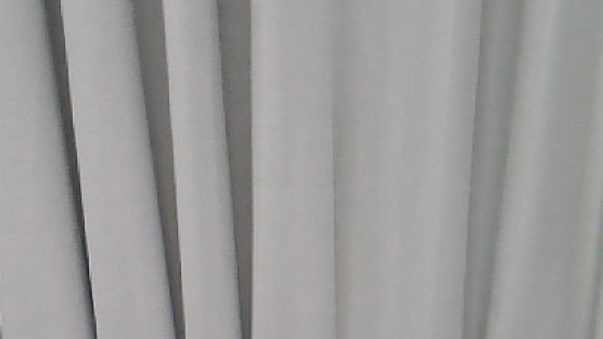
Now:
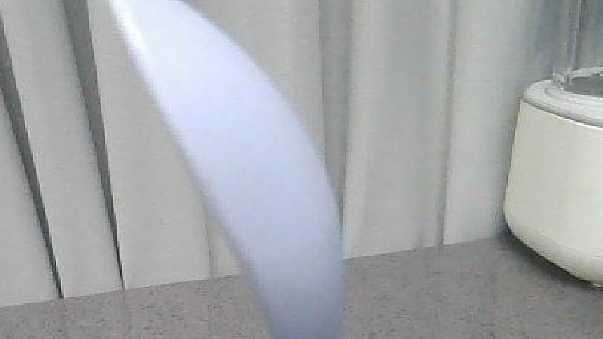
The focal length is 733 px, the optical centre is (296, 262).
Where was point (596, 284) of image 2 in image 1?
out of view
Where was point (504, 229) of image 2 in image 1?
out of view
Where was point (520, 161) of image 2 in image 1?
out of view
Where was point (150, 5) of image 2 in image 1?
moved
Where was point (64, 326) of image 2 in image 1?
out of view
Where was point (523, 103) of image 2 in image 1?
out of view
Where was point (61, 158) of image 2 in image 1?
[210, 329]
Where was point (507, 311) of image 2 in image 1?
out of view
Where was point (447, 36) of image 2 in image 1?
[598, 236]
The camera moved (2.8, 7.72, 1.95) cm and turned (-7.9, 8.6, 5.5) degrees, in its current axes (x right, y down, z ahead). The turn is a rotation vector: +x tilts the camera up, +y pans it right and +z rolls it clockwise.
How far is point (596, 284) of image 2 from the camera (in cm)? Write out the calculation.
Same point in image 1: out of view, so can't triangulate
Depth ~ 73.1 cm
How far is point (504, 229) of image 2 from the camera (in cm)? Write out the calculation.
Same point in image 1: out of view, so can't triangulate
Depth ~ 84.8 cm
